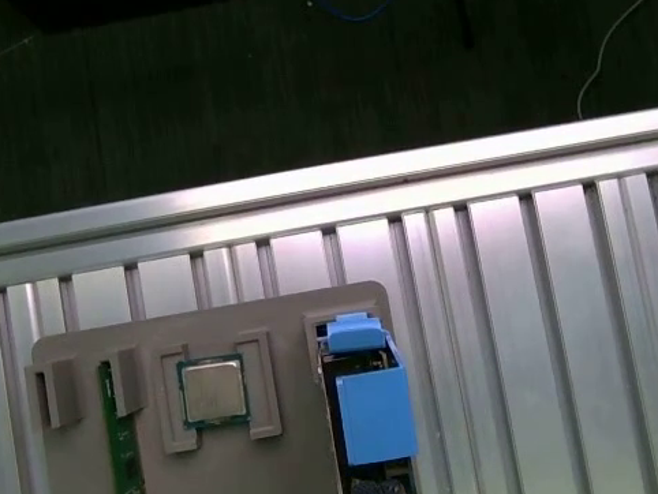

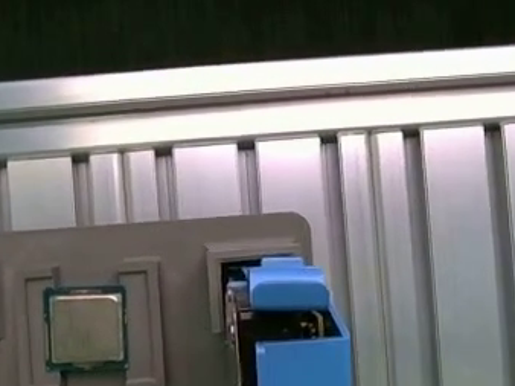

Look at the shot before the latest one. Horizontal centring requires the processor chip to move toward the right.
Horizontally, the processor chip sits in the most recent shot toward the left.
